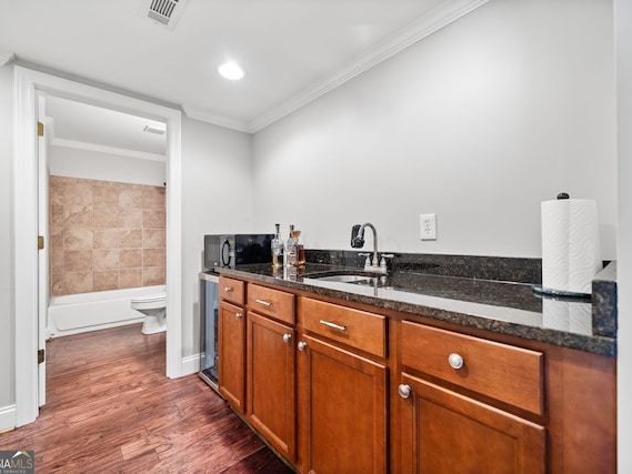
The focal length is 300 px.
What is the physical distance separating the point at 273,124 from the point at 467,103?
1682mm

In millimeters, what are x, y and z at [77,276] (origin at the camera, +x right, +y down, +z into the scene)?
(-2977, 499, 3781)

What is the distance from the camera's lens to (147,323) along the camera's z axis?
3.47 metres

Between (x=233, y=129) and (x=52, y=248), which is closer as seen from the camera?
(x=233, y=129)

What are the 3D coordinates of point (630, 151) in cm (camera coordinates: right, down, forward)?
(59, -16, 56)

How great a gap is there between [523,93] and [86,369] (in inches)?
138

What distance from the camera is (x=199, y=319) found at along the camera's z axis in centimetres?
253

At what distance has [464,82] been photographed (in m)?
1.40

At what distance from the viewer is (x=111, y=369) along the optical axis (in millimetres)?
2536

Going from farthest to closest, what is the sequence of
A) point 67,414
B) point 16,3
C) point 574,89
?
1. point 67,414
2. point 16,3
3. point 574,89

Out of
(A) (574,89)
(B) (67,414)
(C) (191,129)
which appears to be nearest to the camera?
(A) (574,89)

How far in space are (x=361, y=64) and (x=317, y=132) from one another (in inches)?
21.1

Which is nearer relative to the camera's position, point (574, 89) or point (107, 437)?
point (574, 89)

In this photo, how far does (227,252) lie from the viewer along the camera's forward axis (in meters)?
2.19

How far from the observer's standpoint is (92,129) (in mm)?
3313

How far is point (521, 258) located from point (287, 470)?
1422 millimetres

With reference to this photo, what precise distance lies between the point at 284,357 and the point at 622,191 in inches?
48.6

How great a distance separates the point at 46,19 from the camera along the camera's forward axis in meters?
1.52

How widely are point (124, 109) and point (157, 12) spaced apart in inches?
40.3

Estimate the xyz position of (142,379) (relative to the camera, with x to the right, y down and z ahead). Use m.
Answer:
(-1.35, 1.11, 2.35)

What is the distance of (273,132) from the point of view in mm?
2631

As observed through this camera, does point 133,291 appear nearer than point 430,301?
No

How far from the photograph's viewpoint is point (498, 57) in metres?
1.29
